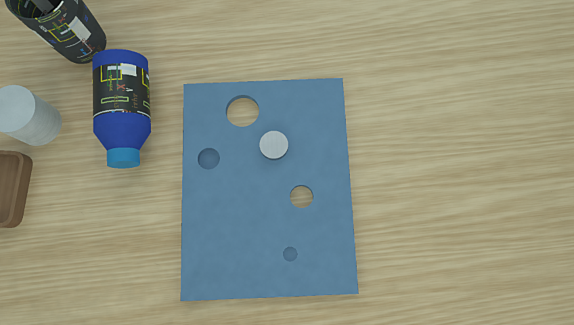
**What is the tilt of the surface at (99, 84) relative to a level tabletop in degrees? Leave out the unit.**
30

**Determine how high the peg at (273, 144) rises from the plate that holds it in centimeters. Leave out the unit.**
0.9

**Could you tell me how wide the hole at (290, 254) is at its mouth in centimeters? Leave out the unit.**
1.4

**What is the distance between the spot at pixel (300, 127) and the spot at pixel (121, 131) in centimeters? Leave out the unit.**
17.3

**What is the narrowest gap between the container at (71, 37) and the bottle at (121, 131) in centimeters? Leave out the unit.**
2.0

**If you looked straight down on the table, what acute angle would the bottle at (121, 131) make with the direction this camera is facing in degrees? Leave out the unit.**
5

